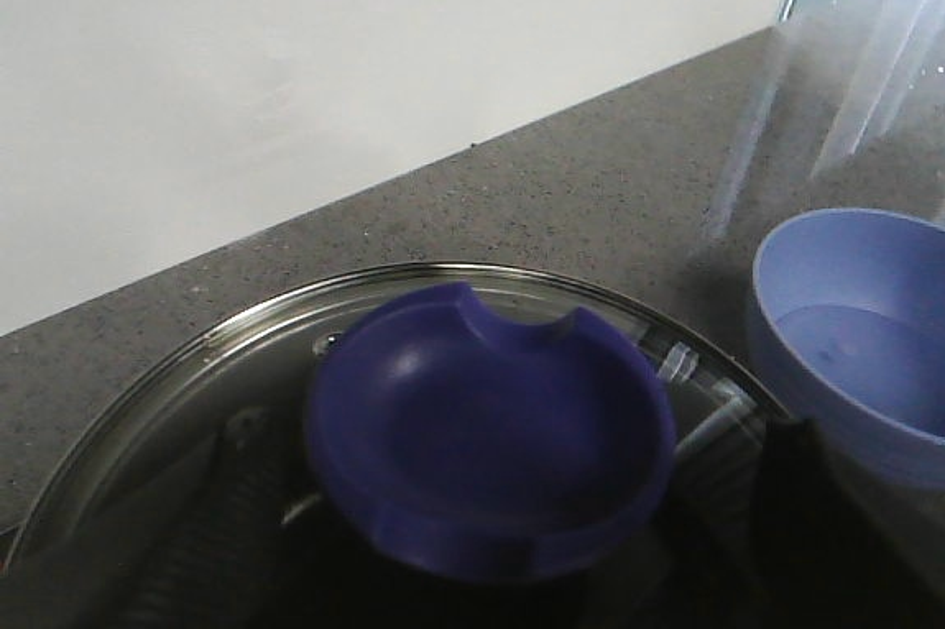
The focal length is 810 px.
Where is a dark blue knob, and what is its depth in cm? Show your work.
Location: (492, 431)
Endpoints: (310, 398), (670, 477)
Size in pixels = √((670 - 310)² + (477 - 398)²) = 369 px
True size ≈ 6.0 cm
Distance from the camera = focal length × true size / size in pixels = 810 × 6.0 / 369 = 13.2 cm
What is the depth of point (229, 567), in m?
0.087
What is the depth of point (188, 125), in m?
0.376
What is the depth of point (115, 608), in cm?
6.6
